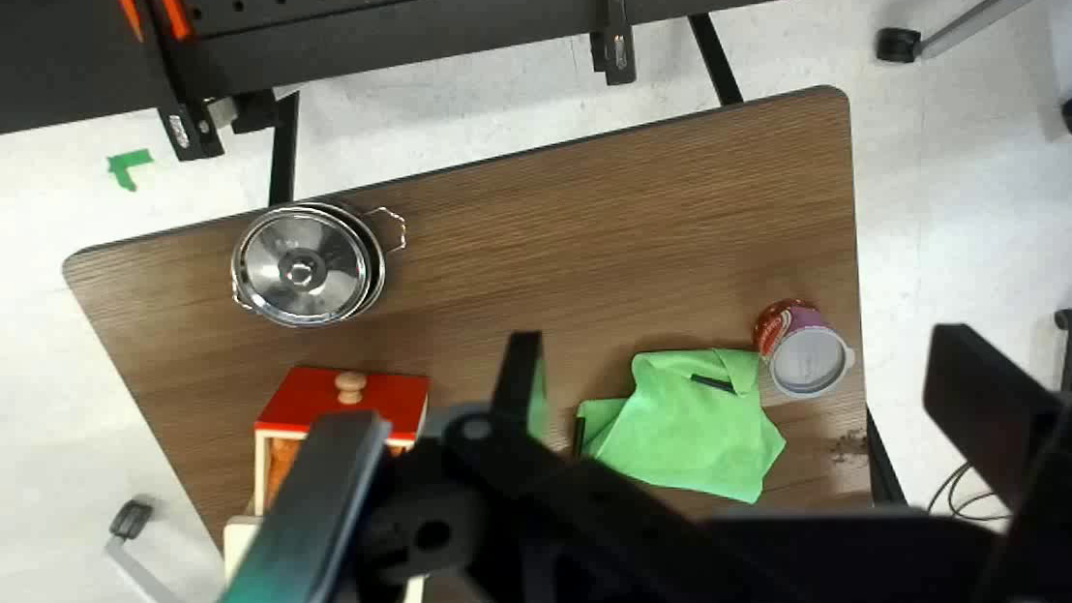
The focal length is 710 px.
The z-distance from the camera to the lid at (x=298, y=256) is 20 inches.
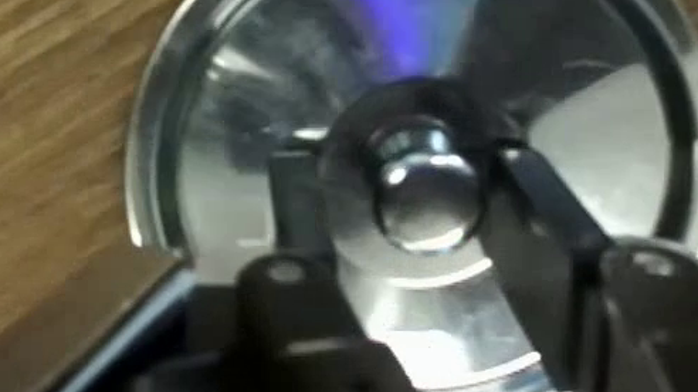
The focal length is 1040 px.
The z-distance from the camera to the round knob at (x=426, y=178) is 6 inches.
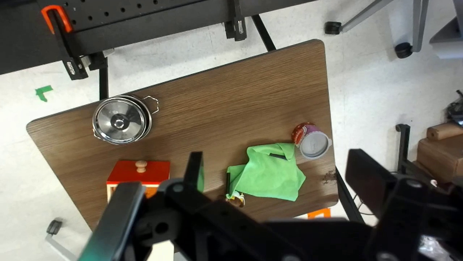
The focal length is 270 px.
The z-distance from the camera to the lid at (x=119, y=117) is 20 inches.
